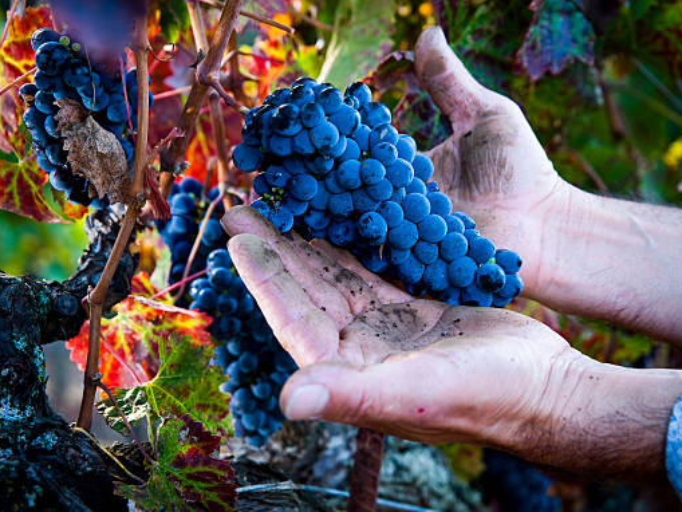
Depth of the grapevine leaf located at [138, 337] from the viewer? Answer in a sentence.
The range from the camera to the grapevine leaf located at [138, 337] is 21.0 inches.
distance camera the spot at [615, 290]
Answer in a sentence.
The camera is separated from the spot at [615, 290] by 24.8 inches.
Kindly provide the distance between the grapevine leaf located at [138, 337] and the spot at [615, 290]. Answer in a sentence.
distance from the grapevine leaf located at [138, 337] to the spot at [615, 290] is roughly 11.6 inches
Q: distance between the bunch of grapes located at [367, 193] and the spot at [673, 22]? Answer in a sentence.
The vector from the bunch of grapes located at [367, 193] to the spot at [673, 22] has a length of 13.8 inches.
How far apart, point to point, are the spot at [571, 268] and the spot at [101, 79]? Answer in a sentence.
The spot at [101, 79] lies at a distance from the spot at [571, 268] of about 12.4 inches.
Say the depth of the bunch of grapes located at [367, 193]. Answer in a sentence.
The range from the camera to the bunch of grapes located at [367, 193] is 18.6 inches.
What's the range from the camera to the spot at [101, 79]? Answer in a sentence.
The depth of the spot at [101, 79] is 18.0 inches.
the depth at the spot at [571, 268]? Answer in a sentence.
The range from the camera to the spot at [571, 268] is 24.7 inches.
